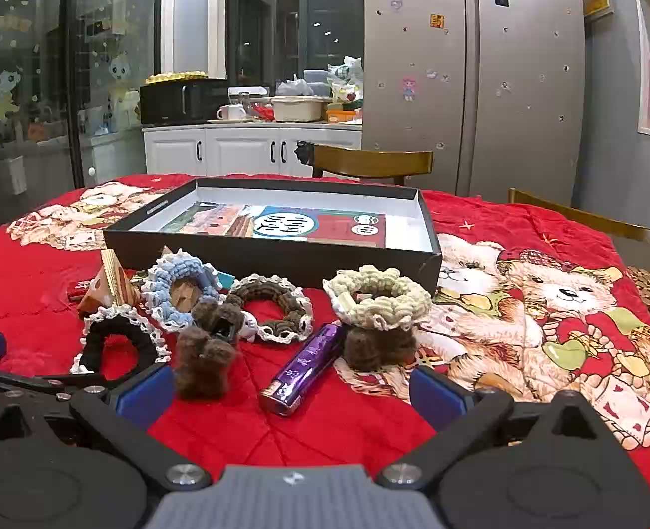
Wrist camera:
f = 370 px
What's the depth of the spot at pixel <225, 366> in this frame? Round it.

19 cm

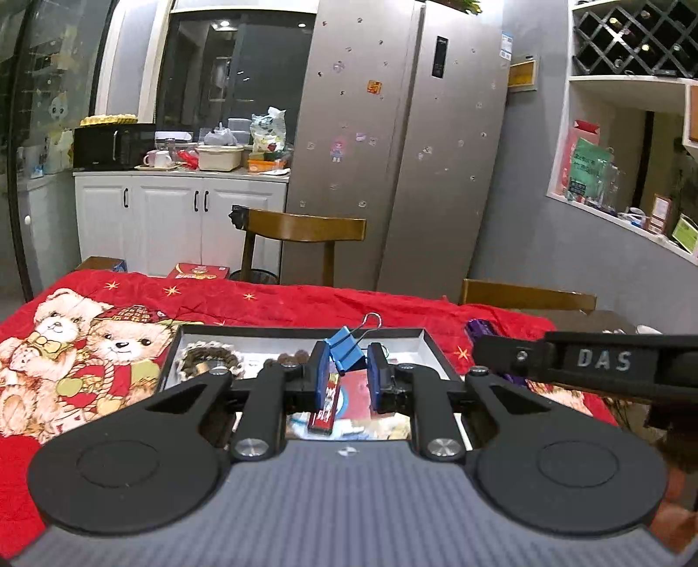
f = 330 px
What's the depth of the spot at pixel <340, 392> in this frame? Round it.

35 cm

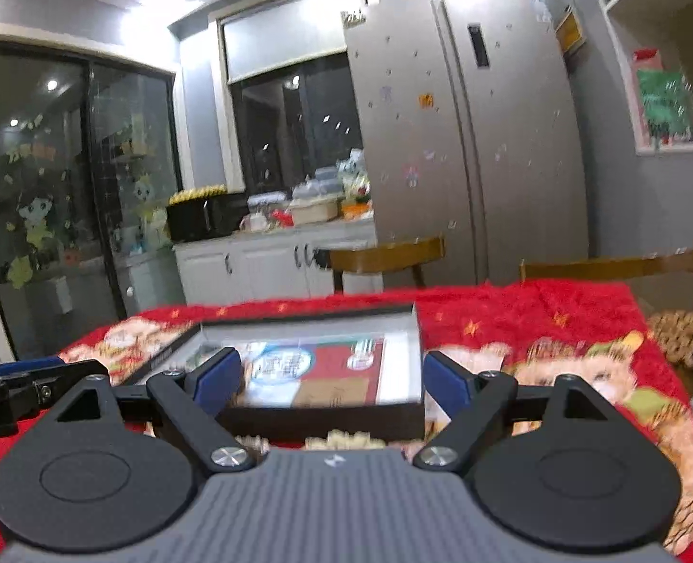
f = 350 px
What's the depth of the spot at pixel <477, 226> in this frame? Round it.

137 cm

